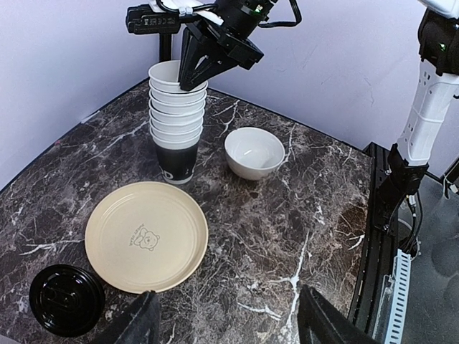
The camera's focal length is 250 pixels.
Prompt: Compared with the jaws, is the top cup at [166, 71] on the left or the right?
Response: left

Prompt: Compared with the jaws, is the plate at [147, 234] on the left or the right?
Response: left

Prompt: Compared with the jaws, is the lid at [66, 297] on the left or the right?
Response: left

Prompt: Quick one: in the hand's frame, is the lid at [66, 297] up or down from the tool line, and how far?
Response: down: 19.8cm

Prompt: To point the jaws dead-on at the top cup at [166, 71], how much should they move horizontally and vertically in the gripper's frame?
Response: left: 9.4cm, up: 8.8cm

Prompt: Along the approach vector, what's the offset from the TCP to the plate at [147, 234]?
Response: about 24.4cm

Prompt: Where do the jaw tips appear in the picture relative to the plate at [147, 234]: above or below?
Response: below

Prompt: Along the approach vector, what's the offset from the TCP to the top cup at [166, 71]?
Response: about 32.9cm

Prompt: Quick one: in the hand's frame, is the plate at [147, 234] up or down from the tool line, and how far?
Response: down: 16.0cm

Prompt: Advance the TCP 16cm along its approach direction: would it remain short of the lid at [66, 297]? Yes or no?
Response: no

